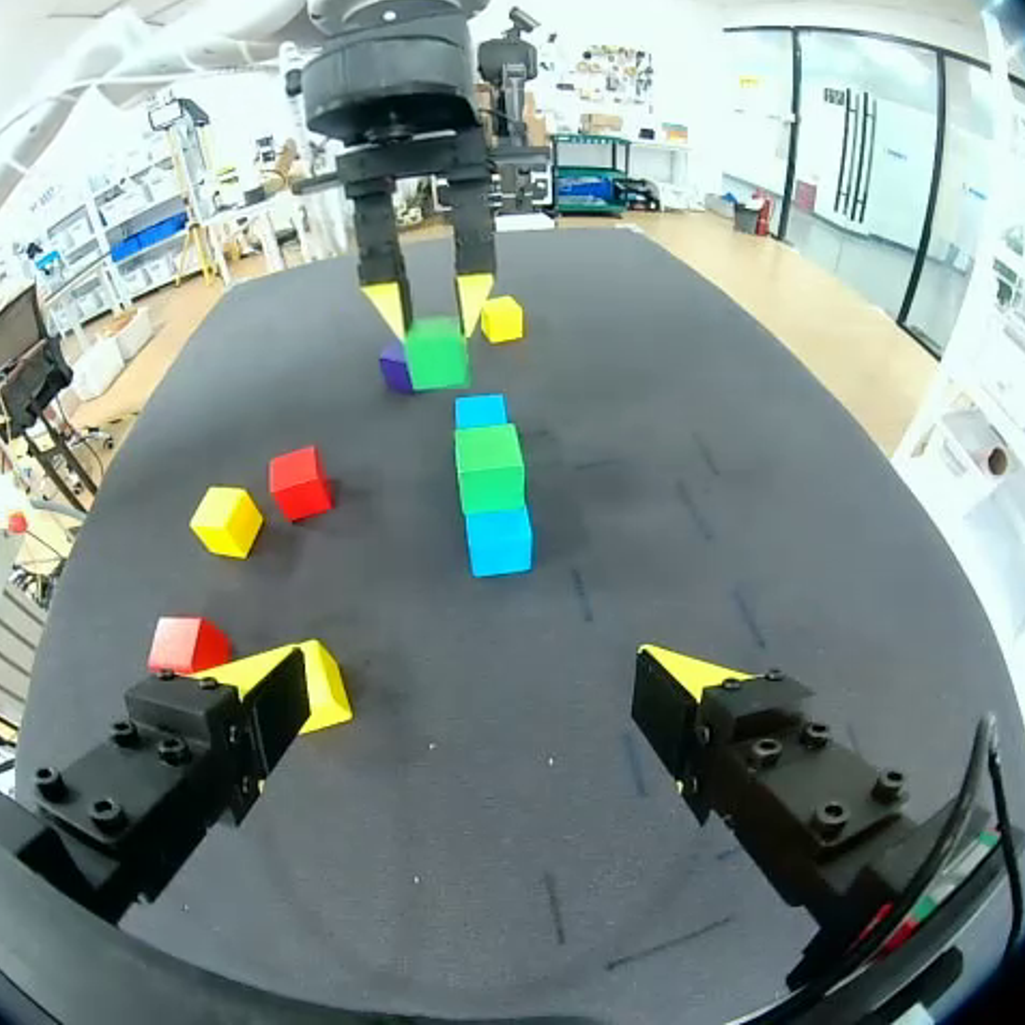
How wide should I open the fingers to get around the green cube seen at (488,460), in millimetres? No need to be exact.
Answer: 29mm
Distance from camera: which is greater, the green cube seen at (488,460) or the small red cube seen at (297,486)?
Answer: the small red cube
